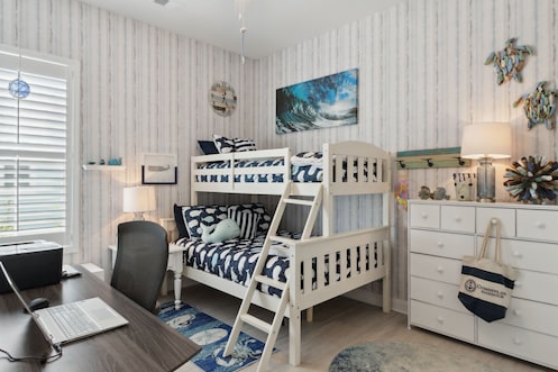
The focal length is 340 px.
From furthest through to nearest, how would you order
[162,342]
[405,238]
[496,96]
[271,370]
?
1. [405,238]
2. [496,96]
3. [271,370]
4. [162,342]

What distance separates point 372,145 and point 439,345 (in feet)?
5.16

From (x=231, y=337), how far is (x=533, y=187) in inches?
86.4

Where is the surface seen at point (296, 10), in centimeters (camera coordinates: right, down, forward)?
(16, -164, 312)

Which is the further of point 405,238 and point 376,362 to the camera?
point 405,238

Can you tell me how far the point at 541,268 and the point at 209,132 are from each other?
3182mm

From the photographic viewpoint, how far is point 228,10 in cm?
308

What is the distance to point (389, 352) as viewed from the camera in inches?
93.7

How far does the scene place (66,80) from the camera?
9.11 ft

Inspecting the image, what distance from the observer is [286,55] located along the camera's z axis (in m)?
4.03

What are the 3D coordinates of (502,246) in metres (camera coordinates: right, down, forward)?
(1.47, 0.40, 2.34)

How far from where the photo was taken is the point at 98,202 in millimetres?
2992

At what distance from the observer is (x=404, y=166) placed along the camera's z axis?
3079 millimetres

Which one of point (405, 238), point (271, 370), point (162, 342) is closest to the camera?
point (162, 342)

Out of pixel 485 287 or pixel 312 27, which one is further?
pixel 312 27

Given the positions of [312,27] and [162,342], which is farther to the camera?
[312,27]

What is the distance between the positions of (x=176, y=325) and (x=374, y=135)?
8.01ft

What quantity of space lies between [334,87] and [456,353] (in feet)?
8.33

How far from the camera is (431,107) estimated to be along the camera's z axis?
2.93m

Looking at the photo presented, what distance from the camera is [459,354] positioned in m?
2.39

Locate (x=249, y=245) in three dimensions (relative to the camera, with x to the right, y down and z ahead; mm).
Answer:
(-274, 539, 3059)

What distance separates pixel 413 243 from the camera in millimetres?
2736

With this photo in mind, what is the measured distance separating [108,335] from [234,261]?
167cm
